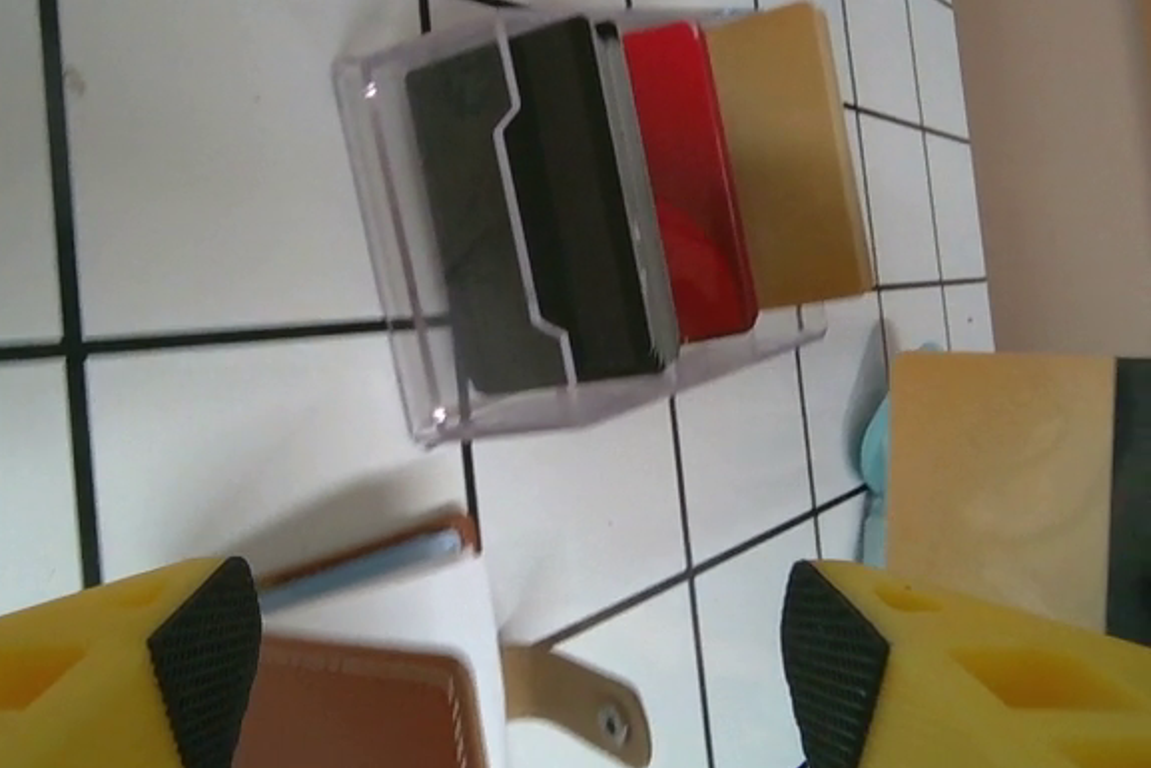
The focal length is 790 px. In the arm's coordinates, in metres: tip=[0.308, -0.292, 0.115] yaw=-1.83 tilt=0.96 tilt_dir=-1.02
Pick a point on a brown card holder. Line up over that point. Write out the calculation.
Brown card holder: pixel (364, 703)
Going straight down, the gripper lands at: (172, 525)
Gap right in the image ≈ 0.010 m
Gap up in the image ≈ -0.024 m
Image right, in the arm's axes = (cos(yaw), sin(yaw)) = (cos(-1.83), sin(-1.83)) = (-0.256, -0.967)
Image up, in the arm's axes = (-sin(yaw), cos(yaw)) = (0.967, -0.256)
Move = gap right · image right + gap up · image up = 0.010 · (-0.256, -0.967) + (-0.024) · (0.967, -0.256) = (-0.026, -0.004) m
New position = tip + move = (0.308, -0.292) + (-0.026, -0.004) = (0.282, -0.296) m
Distance to move = √((-0.026)² + (-0.004)²) = 0.026 m
Lined up before moving (within 0.02 m)? 0.026 ≥ 0.02, so no
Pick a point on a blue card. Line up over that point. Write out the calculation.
Blue card: pixel (380, 559)
Going straight down, the gripper lands at: (172, 525)
Gap right in the image ≈ 0.048 m
Gap up in the image ≈ -0.010 m
Image right, in the arm's axes = (cos(yaw), sin(yaw)) = (cos(-1.83), sin(-1.83)) = (-0.256, -0.967)
Image up, in the arm's axes = (-sin(yaw), cos(yaw)) = (0.967, -0.256)
Move = gap right · image right + gap up · image up = 0.048 · (-0.256, -0.967) + (-0.010) · (0.967, -0.256) = (-0.022, -0.044) m
New position = tip + move = (0.308, -0.292) + (-0.022, -0.044) = (0.286, -0.336) m
Distance to move = √((-0.022)² + (-0.044)²) = 0.049 m
Lined up before moving (within 0.02 m)? 0.049 ≥ 0.02, so no
